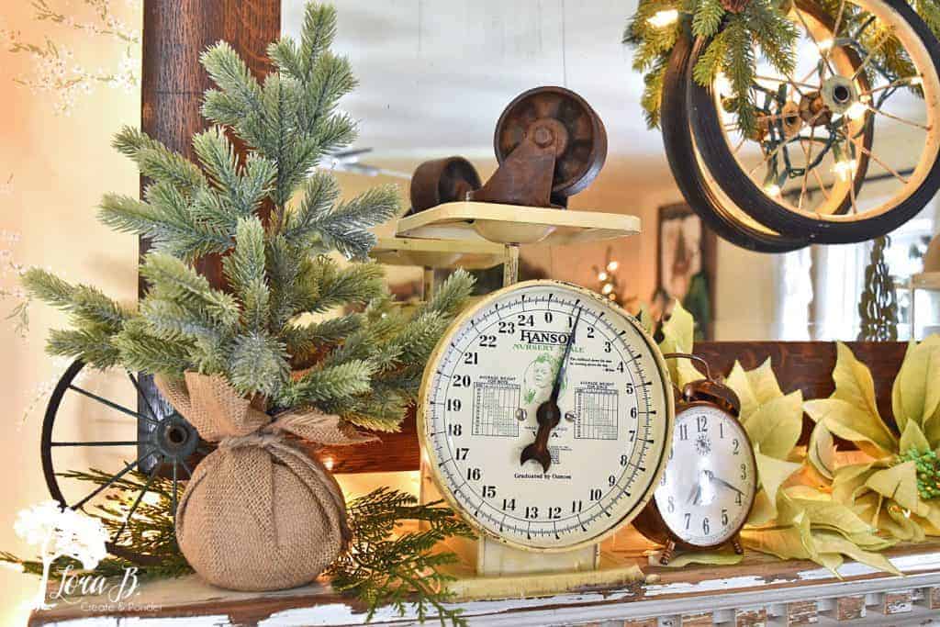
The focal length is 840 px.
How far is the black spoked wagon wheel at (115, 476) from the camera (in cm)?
106.2
